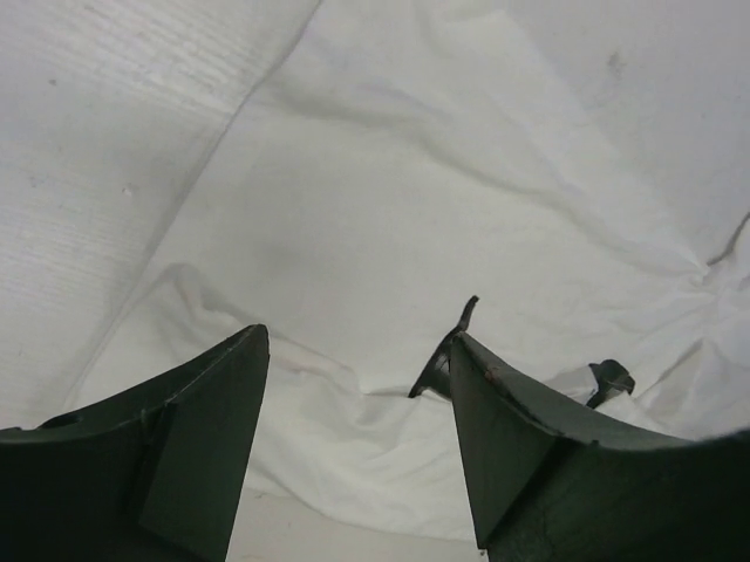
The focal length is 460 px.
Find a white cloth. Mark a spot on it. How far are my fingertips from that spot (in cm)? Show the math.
Where the fingertips would meet: pixel (357, 339), depth: about 14.9 cm
White cloth: pixel (413, 169), depth: about 28.6 cm
Forward = object depth - fingertip depth = 28.6 - 14.9 = 13.7 cm
Right of the fingertips: about 3.0 cm
Down from the fingertips: about -9.0 cm
Straight-line distance = sqrt(forward^2 + right^2 + down^2) = sqrt(13.7^2 + 3.0^2 + (-9.0)^2) = 16.7 cm
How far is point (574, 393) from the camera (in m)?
0.414
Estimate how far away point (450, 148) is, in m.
0.291
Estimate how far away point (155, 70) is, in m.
0.219
